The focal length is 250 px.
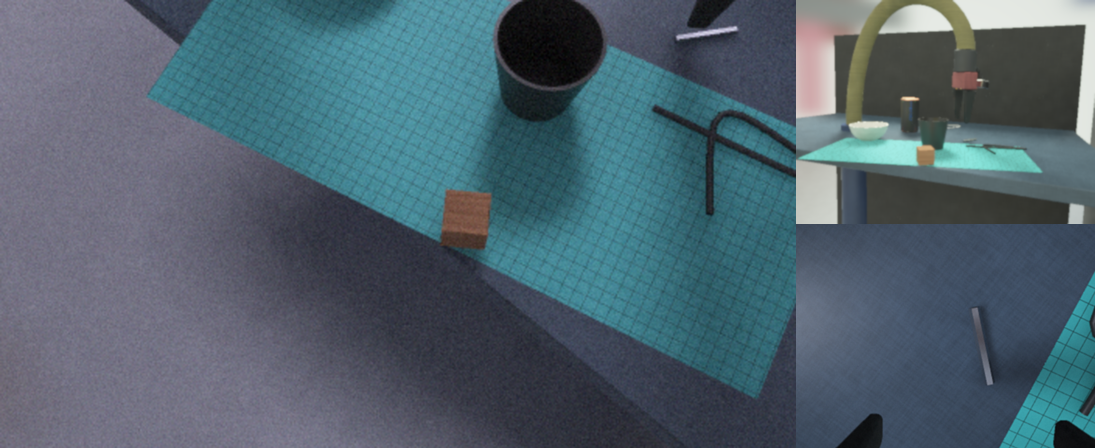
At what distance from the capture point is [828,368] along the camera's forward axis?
6.86 inches

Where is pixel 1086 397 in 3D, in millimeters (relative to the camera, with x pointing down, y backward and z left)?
(41, -175, -95)

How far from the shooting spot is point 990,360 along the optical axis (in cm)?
17.1

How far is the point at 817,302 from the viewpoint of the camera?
0.545 feet

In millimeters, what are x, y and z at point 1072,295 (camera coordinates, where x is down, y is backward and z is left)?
(-26, -163, -81)

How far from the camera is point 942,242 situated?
15.8 centimetres

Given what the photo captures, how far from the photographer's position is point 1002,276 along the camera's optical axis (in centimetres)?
16.1

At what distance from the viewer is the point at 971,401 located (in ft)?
0.58

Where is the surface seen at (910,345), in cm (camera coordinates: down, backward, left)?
(0.7, -17.1, 2.4)

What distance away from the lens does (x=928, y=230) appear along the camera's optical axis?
15.7 centimetres

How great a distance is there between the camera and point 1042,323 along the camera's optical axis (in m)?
0.17

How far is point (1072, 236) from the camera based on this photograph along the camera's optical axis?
15.6 cm
